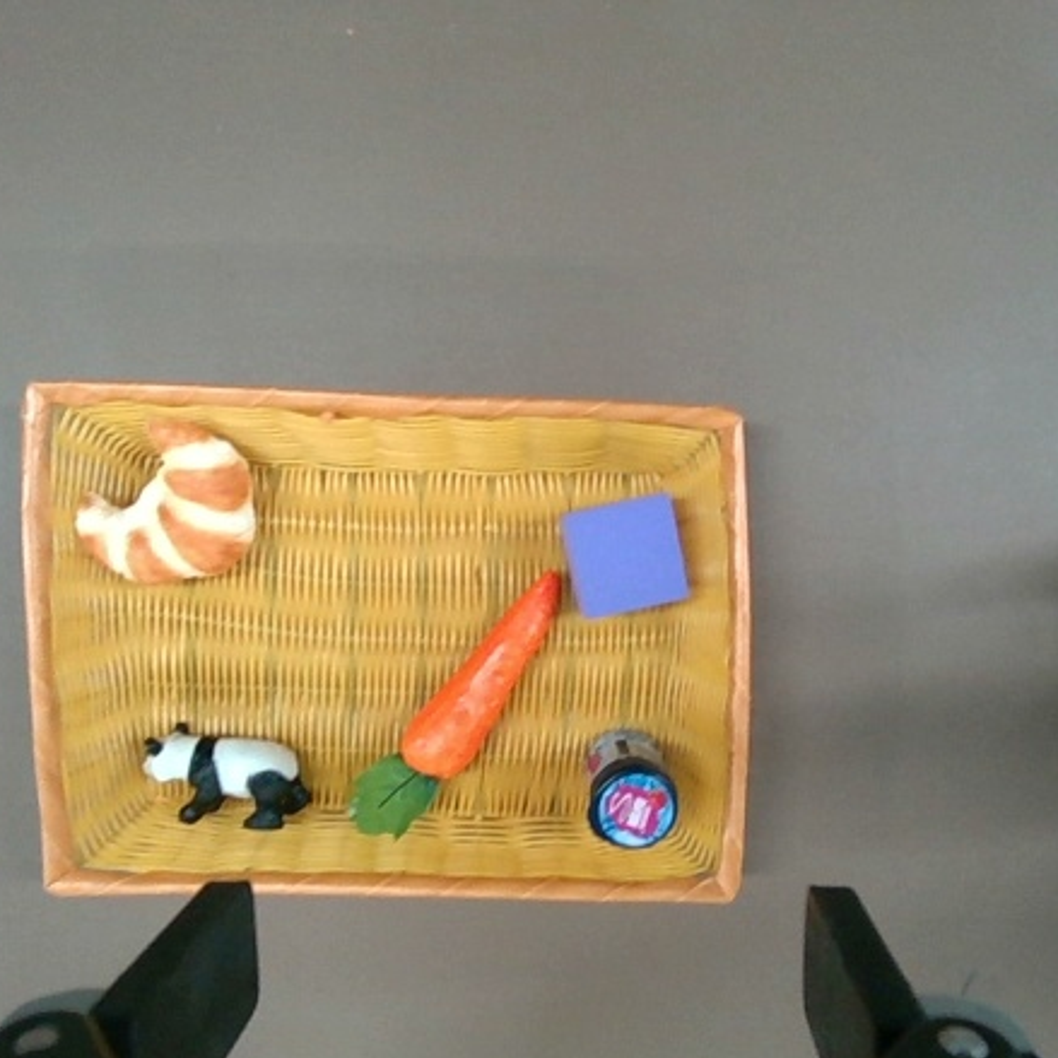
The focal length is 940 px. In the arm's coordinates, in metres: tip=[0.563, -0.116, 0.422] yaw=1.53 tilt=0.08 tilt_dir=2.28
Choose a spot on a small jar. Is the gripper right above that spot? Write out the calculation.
Small jar: pixel (632, 813)
Spot straight below the gripper: (532, 669)
Offset right in the picture ≈ 0.053 m
Offset up in the picture ≈ -0.070 m
Picture right, in the arm's axes = (cos(yaw), sin(yaw)) = (cos(1.53), sin(1.53)) = (0.041, 0.999)
Picture up, in the arm's axes = (-sin(yaw), cos(yaw)) = (-0.999, 0.041)
Move = offset right * picture right + offset up * picture up = 0.053 * (0.041, 0.999) + (-0.070) * (-0.999, 0.041) = (0.072, 0.050) m
Goal = tip + move = (0.563, -0.116) + (0.072, 0.050) = (0.635, -0.066) m
Distance to move = sqrt(0.072^2 + 0.050^2) = 0.088 m
Lined up (within 0.02 m)? 0.088 >= 0.02, so no
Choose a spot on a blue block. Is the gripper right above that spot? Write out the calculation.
Blue block: pixel (620, 543)
Spot straight below the gripper: (532, 669)
Offset right in the picture ≈ 0.050 m
Offset up in the picture ≈ 0.075 m
Picture right, in the arm's axes = (cos(yaw), sin(yaw)) = (cos(1.53), sin(1.53)) = (0.041, 0.999)
Picture up, in the arm's axes = (-sin(yaw), cos(yaw)) = (-0.999, 0.041)
Move = offset right * picture right + offset up * picture up = 0.050 * (0.041, 0.999) + 0.075 * (-0.999, 0.041) = (-0.073, 0.053) m
Goal = tip + move = (0.563, -0.116) + (-0.073, 0.053) = (0.490, -0.063) m
Distance to move = sqrt((-0.073)^2 + 0.053^2) = 0.090 m
Lined up (within 0.02 m)? 0.090 >= 0.02, so no
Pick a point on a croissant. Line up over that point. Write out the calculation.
Croissant: pixel (186, 529)
Spot straight below the gripper: (532, 669)
Offset right in the picture ≈ -0.191 m
Offset up in the picture ≈ 0.087 m
Picture right, in the arm's axes = (cos(yaw), sin(yaw)) = (cos(1.53), sin(1.53)) = (0.041, 0.999)
Picture up, in the arm's axes = (-sin(yaw), cos(yaw)) = (-0.999, 0.041)
Move = offset right * picture right + offset up * picture up = -0.191 * (0.041, 0.999) + 0.087 * (-0.999, 0.041) = (-0.095, -0.187) m
Goal = tip + move = (0.563, -0.116) + (-0.095, -0.187) = (0.468, -0.303) m
Distance to move = sqrt((-0.095)^2 + (-0.187)^2) = 0.210 m
Lined up before moving (within 0.02 m)? 0.210 >= 0.02, so no
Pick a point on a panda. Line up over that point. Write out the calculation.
Panda: pixel (247, 770)
Spot straight below the gripper: (532, 669)
Offset right in the picture ≈ -0.167 m
Offset up in the picture ≈ -0.053 m
Picture right, in the arm's axes = (cos(yaw), sin(yaw)) = (cos(1.53), sin(1.53)) = (0.041, 0.999)
Picture up, in the arm's axes = (-sin(yaw), cos(yaw)) = (-0.999, 0.041)
Move = offset right * picture right + offset up * picture up = -0.167 * (0.041, 0.999) + (-0.053) * (-0.999, 0.041) = (0.046, -0.169) m
Goal = tip + move = (0.563, -0.116) + (0.046, -0.169) = (0.609, -0.285) m
Distance to move = sqrt(0.046^2 + (-0.169)^2) = 0.175 m
Lined up before moving (within 0.02 m)? 0.175 >= 0.02, so no
